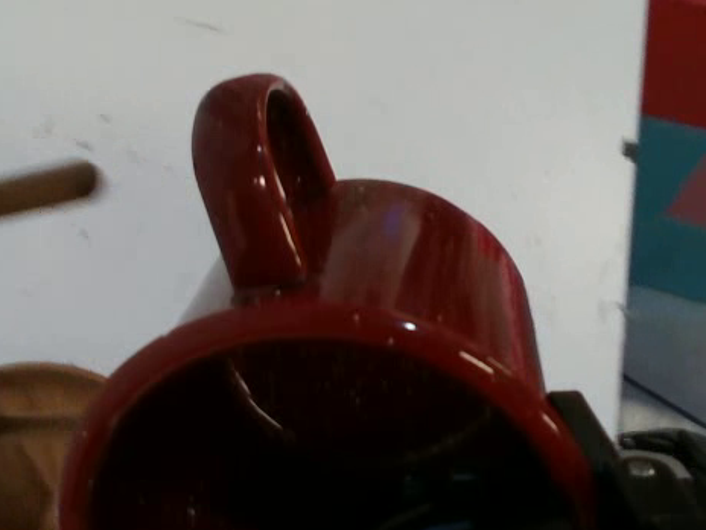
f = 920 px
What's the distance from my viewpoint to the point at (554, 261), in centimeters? 56.1
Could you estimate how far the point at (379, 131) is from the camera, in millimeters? 598
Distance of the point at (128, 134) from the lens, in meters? 0.577
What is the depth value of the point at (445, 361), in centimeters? 13.1
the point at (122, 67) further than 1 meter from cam no
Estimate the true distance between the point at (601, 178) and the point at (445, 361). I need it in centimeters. 49.3
